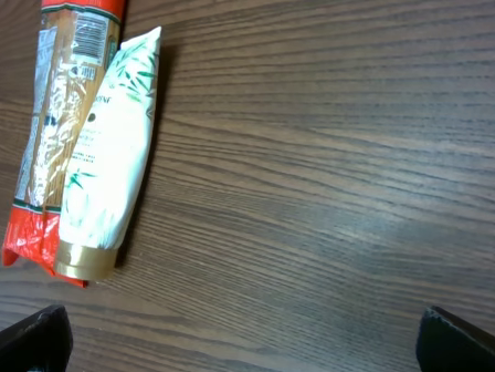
Input: If this image is rotated 90 degrees counterclockwise, would the tube located at (107, 151) end up above or below the gripper?
Output: below
Input: To slide the packet located at (58, 117) toward the centre of the photo, which side of it should I push, right or left?
Output: left
Input: Could the gripper sweep through the whole right half of the photo and hit the packet located at (58, 117)?
Output: no
Input: If a tool sits on the left side of the tube located at (107, 151) in the camera's view and pushes it sideways, will the tube located at (107, 151) move away from the gripper?
Output: no
